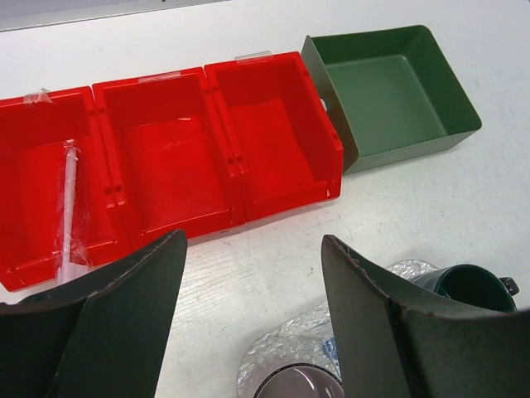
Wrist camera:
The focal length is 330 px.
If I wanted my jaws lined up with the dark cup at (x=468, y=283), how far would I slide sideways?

right by 22.7 centimetres

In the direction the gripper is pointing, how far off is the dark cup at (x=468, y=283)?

7.6 centimetres

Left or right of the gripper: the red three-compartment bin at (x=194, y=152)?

left

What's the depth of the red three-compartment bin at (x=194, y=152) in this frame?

41.2 centimetres

